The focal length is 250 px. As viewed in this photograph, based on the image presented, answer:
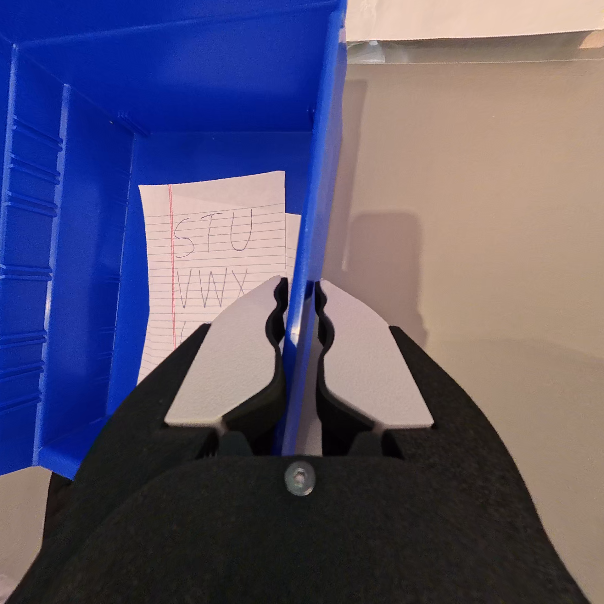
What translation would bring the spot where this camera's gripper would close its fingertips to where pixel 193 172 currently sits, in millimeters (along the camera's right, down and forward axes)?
(-88, -96, 66)

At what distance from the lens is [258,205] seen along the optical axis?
0.642ft

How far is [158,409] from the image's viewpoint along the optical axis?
6.4 cm

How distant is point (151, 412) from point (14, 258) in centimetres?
18.4

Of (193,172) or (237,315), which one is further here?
(193,172)

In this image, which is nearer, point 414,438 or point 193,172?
point 414,438

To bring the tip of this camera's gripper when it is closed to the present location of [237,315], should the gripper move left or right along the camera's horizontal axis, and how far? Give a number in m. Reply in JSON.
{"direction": "left", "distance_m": 0.024}

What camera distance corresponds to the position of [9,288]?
0.528 ft

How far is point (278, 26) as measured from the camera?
0.12m

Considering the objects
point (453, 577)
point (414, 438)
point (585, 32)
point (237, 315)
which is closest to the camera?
point (453, 577)

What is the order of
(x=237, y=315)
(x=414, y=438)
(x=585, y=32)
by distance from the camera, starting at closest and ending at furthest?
1. (x=414, y=438)
2. (x=237, y=315)
3. (x=585, y=32)

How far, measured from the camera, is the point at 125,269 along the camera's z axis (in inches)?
8.87

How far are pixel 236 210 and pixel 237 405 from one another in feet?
0.56

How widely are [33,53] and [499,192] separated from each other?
0.977ft

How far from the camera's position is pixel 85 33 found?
0.14m

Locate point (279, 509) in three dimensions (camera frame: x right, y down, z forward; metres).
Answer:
(-0.004, 0.036, 0.044)

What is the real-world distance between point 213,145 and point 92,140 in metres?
0.09

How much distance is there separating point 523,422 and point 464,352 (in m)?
0.05

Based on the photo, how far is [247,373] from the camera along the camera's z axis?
0.243 ft

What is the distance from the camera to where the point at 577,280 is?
0.15 m

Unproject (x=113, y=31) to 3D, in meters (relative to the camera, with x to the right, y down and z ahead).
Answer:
(-0.101, -0.145, 0.136)

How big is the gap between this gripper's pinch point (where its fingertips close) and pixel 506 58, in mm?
190

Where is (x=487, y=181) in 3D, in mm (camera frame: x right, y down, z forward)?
(118, -76, 161)

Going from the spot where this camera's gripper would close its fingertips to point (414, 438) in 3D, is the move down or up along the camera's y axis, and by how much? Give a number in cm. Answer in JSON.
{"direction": "down", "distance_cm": 4.2}

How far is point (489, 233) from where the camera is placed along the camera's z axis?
0.530 feet

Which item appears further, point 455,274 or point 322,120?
point 455,274

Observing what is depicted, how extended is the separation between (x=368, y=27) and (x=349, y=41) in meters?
0.01
